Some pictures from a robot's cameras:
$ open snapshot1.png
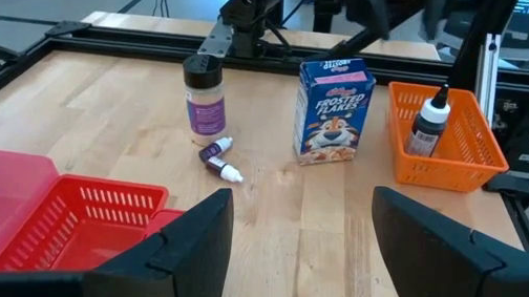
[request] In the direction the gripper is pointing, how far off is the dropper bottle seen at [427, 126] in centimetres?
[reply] 26.0
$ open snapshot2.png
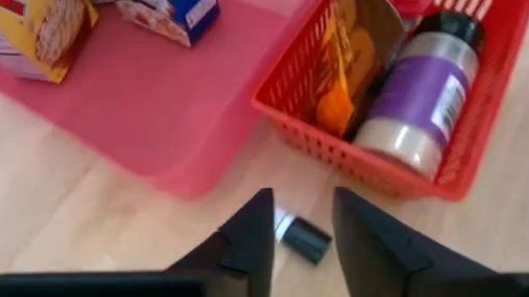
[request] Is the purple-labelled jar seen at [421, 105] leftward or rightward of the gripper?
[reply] right
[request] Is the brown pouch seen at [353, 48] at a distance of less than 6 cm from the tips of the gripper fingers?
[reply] Nope
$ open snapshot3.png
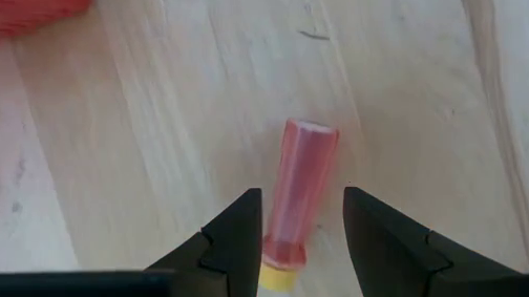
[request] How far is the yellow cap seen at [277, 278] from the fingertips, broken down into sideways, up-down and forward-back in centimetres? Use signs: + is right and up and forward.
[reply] -0.7, -3.8, +0.6
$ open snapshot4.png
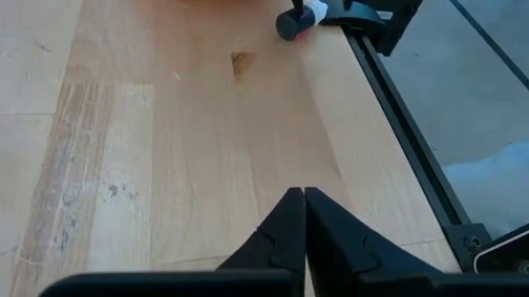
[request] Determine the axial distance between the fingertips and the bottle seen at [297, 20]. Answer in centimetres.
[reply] 15.3
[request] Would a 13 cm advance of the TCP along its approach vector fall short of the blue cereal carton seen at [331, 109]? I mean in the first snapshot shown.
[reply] Yep
